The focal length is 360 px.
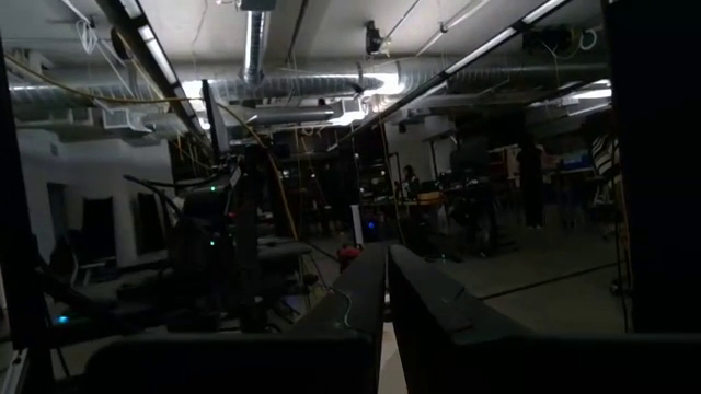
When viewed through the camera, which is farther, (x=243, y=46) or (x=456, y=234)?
(x=456, y=234)

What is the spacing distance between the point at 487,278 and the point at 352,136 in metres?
3.014

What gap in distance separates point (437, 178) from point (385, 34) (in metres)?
2.309

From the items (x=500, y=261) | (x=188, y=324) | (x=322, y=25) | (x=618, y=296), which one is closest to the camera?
(x=188, y=324)

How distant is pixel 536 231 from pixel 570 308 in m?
2.921

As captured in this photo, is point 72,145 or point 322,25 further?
point 72,145

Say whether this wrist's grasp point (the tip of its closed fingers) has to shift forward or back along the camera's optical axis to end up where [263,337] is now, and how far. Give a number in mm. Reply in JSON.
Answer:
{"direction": "back", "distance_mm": 74}

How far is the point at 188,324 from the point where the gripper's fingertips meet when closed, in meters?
0.988

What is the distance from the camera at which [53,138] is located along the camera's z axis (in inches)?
183.46

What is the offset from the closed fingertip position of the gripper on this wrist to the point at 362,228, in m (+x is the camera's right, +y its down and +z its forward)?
(0.124, 0.432, 5.462)

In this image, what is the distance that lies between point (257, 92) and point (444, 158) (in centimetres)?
292.5

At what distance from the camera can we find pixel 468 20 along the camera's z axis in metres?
4.066

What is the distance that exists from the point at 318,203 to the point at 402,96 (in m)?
2.057

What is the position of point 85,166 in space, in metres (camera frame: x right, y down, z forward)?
(-3.641, -0.443, 4.778)

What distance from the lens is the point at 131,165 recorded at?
498.3cm

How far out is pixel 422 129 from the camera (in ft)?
18.368

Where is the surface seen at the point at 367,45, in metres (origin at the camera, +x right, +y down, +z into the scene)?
(0.165, -1.805, 4.144)

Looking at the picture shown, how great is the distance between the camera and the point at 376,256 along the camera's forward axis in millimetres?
94

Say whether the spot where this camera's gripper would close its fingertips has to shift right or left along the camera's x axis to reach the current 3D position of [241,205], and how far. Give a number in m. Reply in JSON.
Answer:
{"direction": "left", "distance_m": 0.245}

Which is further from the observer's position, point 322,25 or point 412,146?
point 412,146

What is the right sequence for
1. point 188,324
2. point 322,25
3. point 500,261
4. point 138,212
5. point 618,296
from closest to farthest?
point 188,324
point 618,296
point 322,25
point 500,261
point 138,212

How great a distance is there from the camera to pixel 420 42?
440.1 cm

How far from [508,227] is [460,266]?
1.394 m

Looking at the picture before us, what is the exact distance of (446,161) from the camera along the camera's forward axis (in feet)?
18.206

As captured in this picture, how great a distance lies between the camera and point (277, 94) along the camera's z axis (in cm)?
454.6

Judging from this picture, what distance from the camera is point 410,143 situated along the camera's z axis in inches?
220.61

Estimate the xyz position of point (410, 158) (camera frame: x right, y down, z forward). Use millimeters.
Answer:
(893, -650, 5593)
